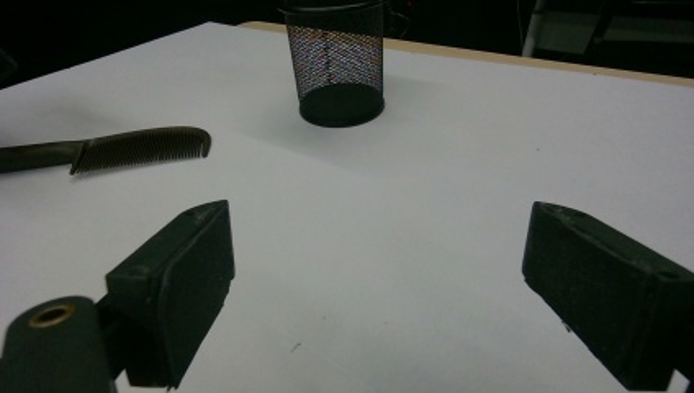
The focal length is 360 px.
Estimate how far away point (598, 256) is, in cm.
7.1
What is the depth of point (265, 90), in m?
0.39
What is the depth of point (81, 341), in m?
0.05
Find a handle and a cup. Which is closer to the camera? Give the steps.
Handle: at (45, 154), depth ≈ 29.3 cm
Cup: at (333, 27), depth ≈ 26.3 cm
Compare the depths: 26.3 < 29.3
Answer: cup
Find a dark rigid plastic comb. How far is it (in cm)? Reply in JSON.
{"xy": [167, 143], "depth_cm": 31.0}
